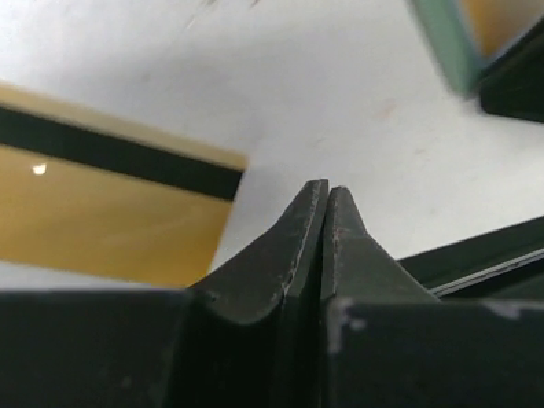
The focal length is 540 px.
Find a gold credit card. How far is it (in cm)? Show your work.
Position in the image: (61, 184)
Opposite edges: (67, 269), (112, 118)
Span in pixels = √((112 - 67)² + (269 - 118)²) = 158 px
Physical span ≈ 5.2 cm
Distance from the camera = focal length × physical span / span in pixels = 540 × 5.2 / 158 = 17.8 cm
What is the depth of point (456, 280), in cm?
25.6
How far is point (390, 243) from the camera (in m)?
0.229
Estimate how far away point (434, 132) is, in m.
0.228
